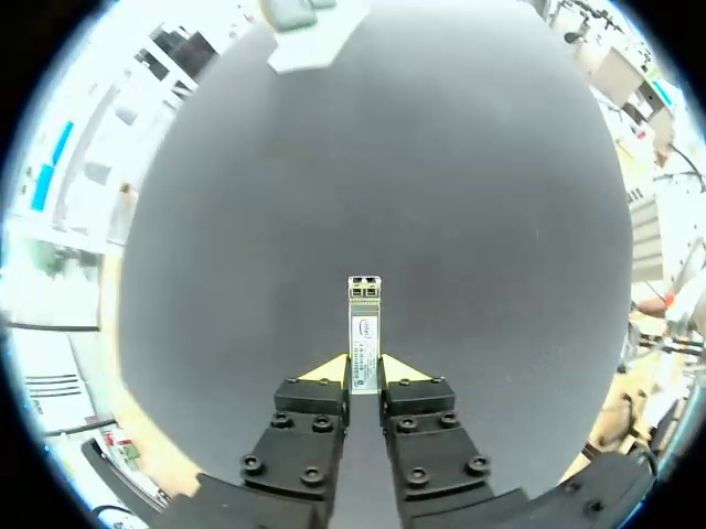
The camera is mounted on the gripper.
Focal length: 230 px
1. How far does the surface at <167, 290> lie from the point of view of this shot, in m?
0.183
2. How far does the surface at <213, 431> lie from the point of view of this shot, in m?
0.157
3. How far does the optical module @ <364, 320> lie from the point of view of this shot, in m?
0.103
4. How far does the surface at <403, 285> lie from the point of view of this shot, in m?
0.151
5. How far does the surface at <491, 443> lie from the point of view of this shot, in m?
0.123
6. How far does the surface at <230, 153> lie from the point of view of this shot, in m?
0.188
